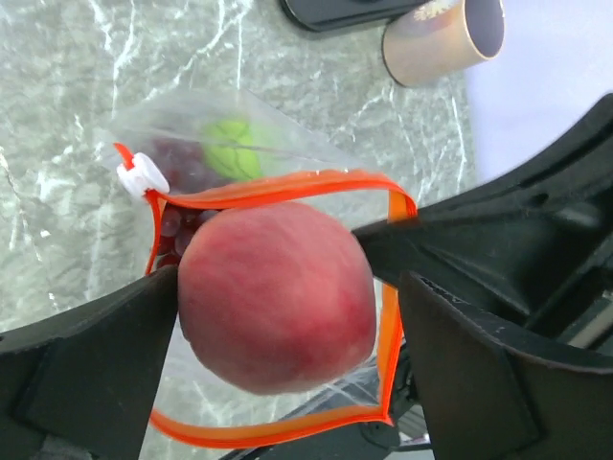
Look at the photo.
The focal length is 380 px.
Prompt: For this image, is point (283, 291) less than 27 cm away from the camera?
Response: Yes.

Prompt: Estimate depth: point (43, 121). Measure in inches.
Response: 10.8 in.

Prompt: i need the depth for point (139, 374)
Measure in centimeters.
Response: 11.1 cm.

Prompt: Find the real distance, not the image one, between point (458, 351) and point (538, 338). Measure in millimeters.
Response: 18 mm.

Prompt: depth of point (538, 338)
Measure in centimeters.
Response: 8.3 cm.

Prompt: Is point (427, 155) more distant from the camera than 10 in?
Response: Yes.

